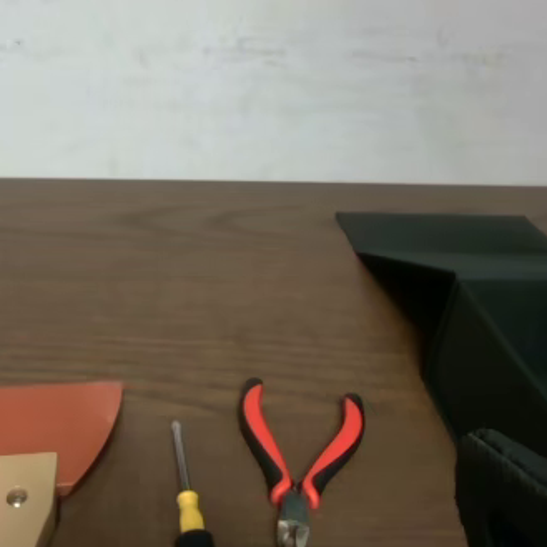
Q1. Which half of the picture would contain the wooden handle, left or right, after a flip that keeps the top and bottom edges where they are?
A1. Right

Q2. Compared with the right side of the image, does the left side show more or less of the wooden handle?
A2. More

